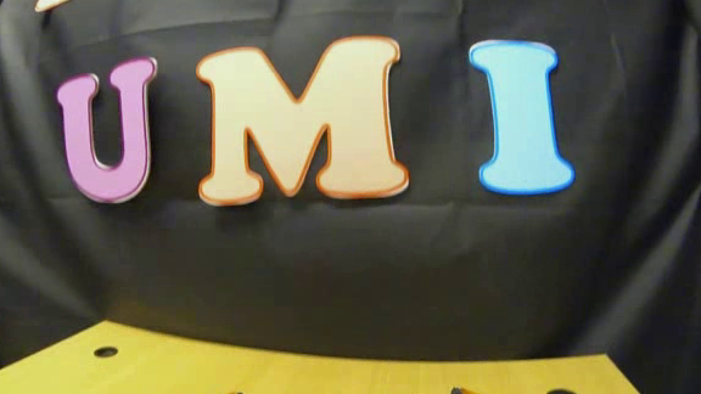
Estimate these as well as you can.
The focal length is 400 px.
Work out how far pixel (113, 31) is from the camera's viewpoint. approximately 25.1 inches
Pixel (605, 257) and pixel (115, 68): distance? approximately 40.6 inches
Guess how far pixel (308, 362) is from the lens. approximately 25.3 inches
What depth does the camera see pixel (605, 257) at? approximately 23.7 inches
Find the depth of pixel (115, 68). approximately 25.3 inches
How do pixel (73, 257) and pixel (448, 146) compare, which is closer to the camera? pixel (448, 146)
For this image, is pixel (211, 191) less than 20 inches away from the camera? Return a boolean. false
